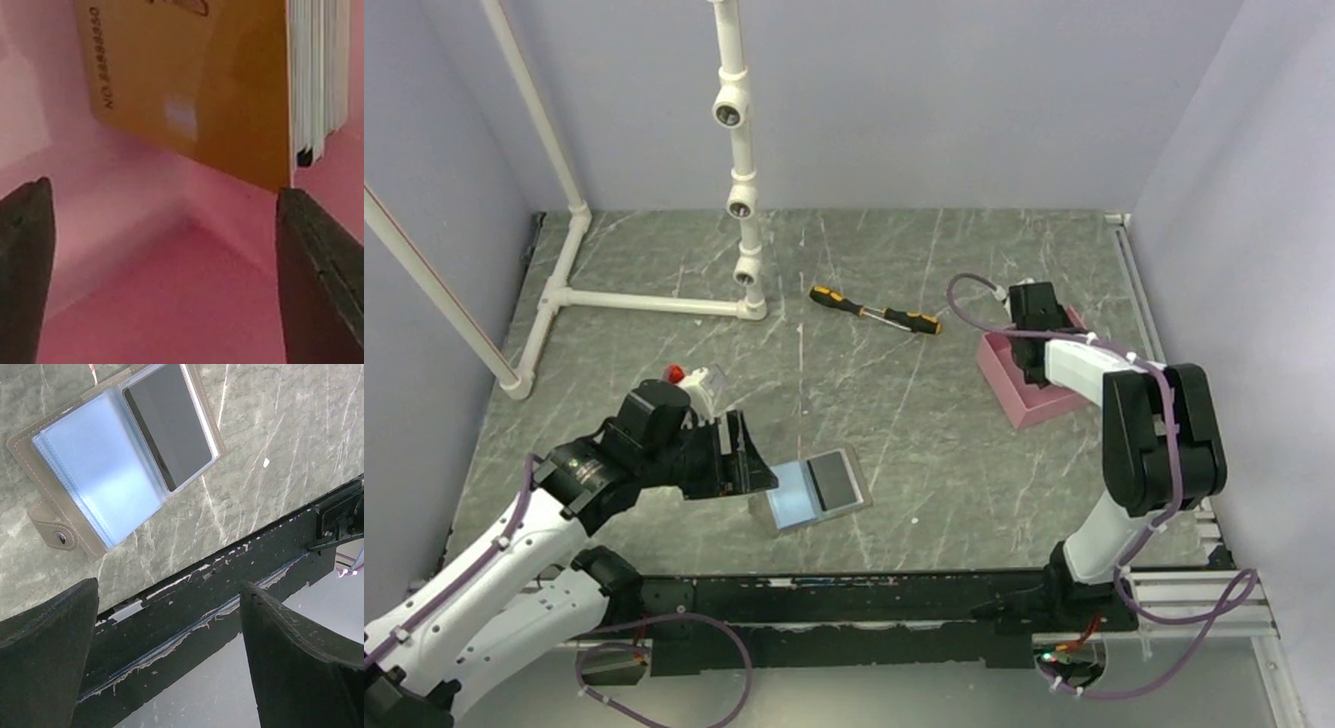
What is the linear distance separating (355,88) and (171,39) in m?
0.037

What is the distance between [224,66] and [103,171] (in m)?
0.055

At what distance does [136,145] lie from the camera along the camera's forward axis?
19.7 centimetres

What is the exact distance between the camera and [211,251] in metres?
0.221

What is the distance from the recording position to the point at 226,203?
21.2 cm

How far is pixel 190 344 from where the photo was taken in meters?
0.205

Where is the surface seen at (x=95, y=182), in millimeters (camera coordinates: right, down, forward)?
(-21, 0, 193)

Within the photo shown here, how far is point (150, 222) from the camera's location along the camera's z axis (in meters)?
0.212

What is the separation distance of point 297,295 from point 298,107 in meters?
0.040

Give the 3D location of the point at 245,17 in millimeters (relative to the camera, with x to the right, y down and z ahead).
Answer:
(11, -29, 138)

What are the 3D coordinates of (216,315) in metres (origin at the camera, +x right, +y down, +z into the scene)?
(0.009, 0.034, 0.210)

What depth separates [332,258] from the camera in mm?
106

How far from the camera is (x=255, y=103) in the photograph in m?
0.148

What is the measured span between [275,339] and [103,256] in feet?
0.157

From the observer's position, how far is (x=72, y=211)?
0.192 m

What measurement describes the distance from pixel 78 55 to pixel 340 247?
8.7 cm

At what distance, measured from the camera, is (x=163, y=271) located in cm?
21.7

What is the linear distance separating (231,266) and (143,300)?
0.025m
